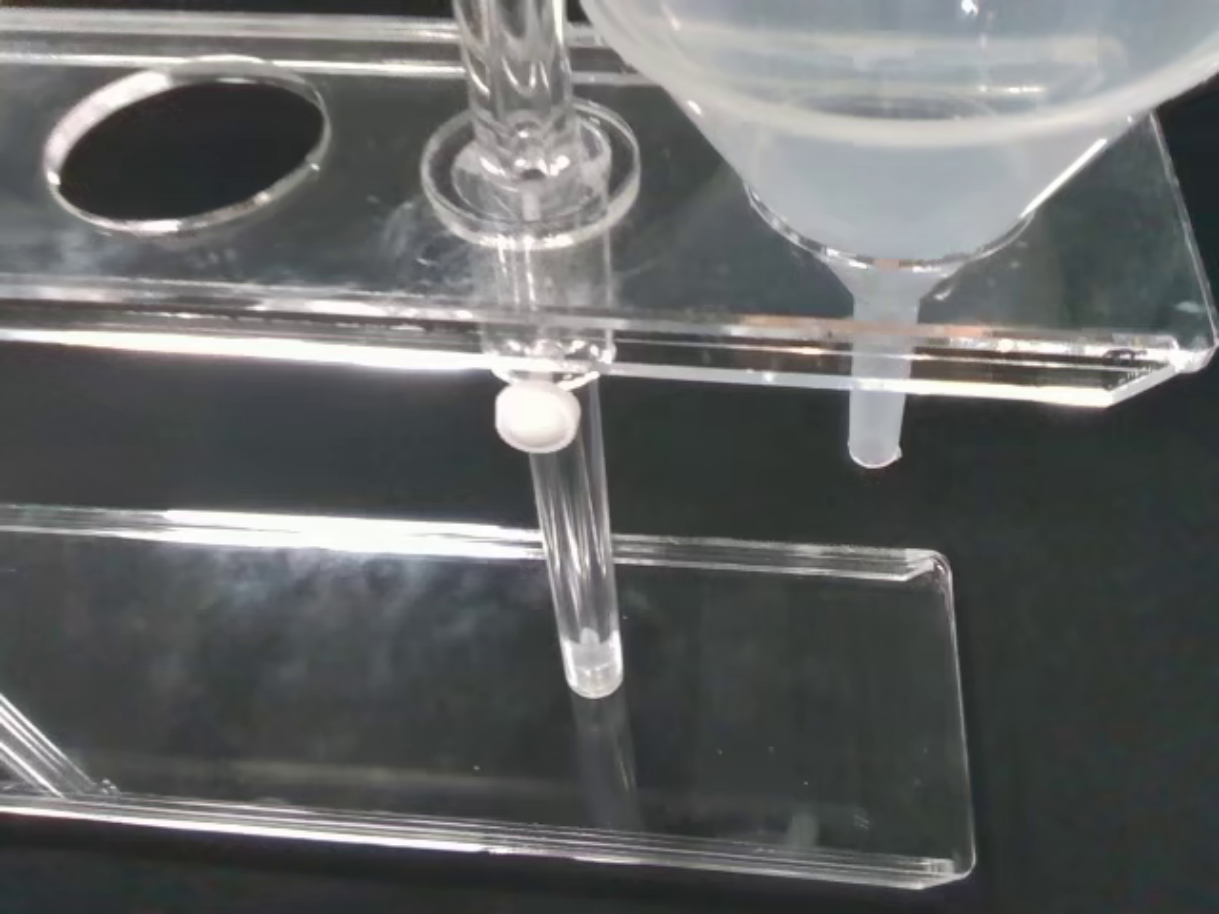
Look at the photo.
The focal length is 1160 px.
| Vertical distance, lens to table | 292 millimeters |
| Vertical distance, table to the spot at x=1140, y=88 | 216 millimeters |
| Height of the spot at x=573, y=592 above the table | 59 millimeters |
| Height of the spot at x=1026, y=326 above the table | 177 millimeters |
